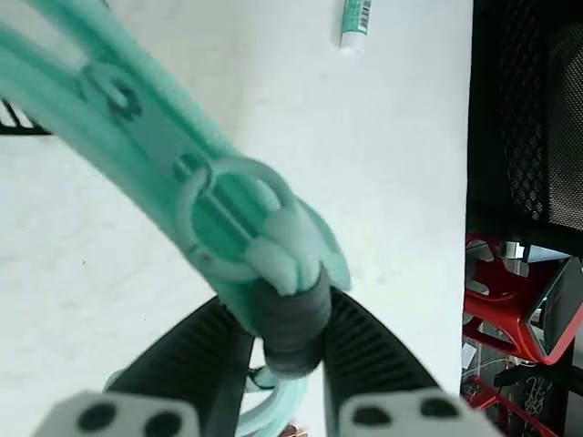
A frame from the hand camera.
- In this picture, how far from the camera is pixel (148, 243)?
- Close to 306 millimetres.
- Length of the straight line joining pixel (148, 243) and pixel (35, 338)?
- Roughly 95 millimetres in a straight line.
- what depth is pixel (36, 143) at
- Pixel (36, 143) sits about 256 millimetres away.
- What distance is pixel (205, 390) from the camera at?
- The depth is 86 millimetres.
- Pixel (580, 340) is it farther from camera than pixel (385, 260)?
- Yep.
